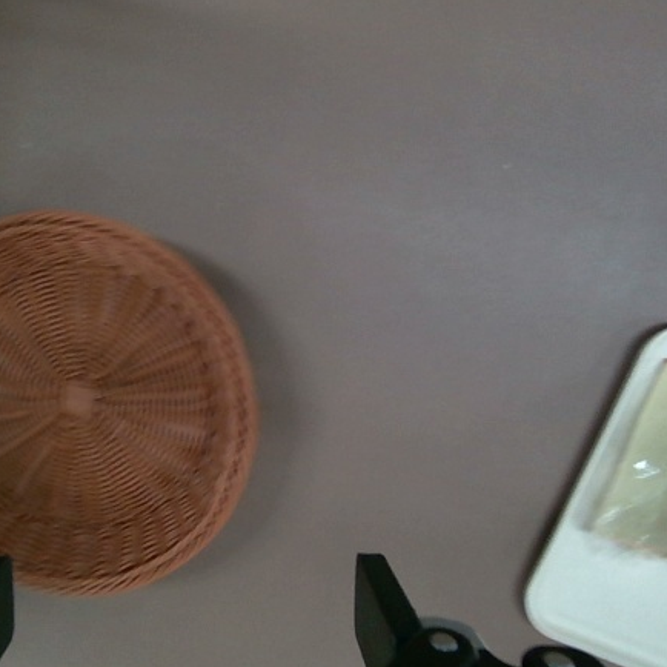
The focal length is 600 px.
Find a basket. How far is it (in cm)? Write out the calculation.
Position in the image: (69, 401)
Edges: (69, 212), (69, 592)
Apparent span = 592 - 212 = 380 px
True span ~ 28.9 cm
Depth = focal length * true span / apparent span = 600 * 28.9 / 380 = 45.6 cm
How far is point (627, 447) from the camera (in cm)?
43.9
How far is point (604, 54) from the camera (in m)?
0.42
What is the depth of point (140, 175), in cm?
46.6
